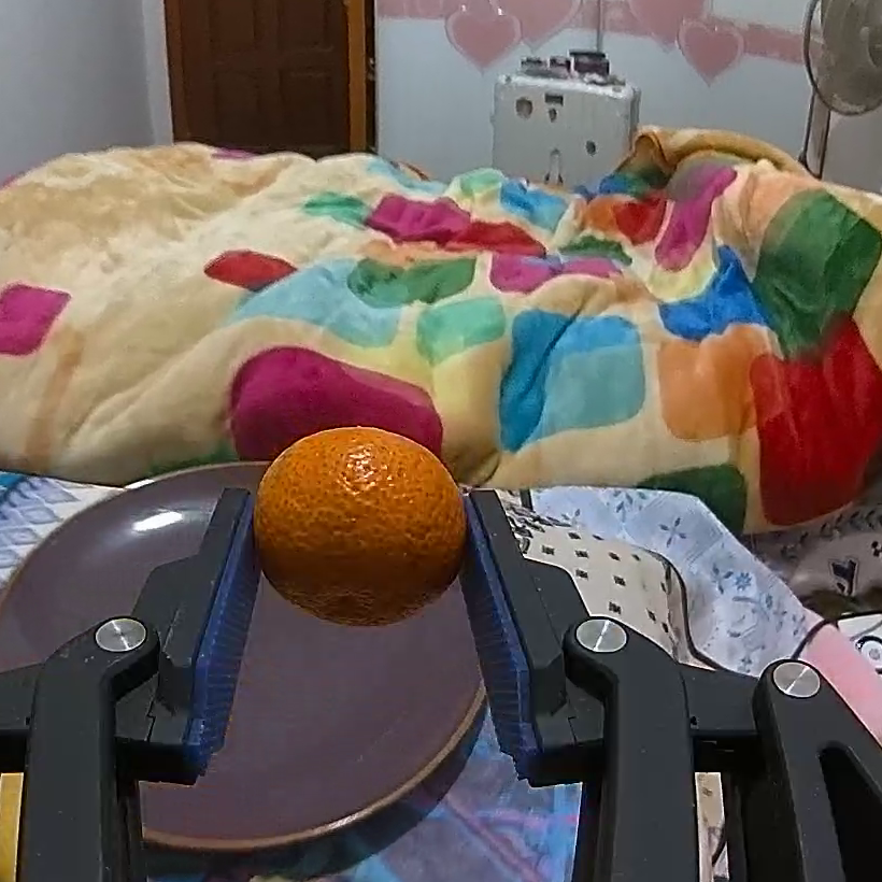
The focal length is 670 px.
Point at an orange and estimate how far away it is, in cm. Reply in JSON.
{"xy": [357, 512], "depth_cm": 10.0}
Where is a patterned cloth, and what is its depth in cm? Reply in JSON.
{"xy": [727, 328], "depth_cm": 51.1}
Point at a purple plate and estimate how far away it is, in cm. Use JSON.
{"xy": [345, 716], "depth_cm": 20.6}
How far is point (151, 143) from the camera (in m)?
2.752
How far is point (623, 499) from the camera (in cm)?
42.8
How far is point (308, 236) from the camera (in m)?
0.778
